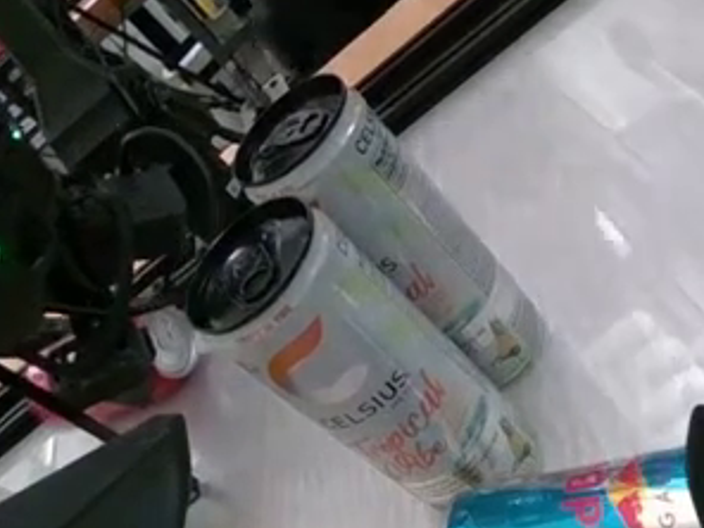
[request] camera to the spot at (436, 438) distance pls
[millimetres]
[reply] Around 281 mm.
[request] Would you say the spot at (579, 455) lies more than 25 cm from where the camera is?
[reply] yes
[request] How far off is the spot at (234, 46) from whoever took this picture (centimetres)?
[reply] Its depth is about 332.2 cm.
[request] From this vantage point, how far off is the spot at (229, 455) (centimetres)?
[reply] Its depth is about 46.8 cm.
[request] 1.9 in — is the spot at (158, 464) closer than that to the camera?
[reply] no
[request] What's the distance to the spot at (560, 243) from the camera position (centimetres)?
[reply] I'd estimate 39.8 cm.
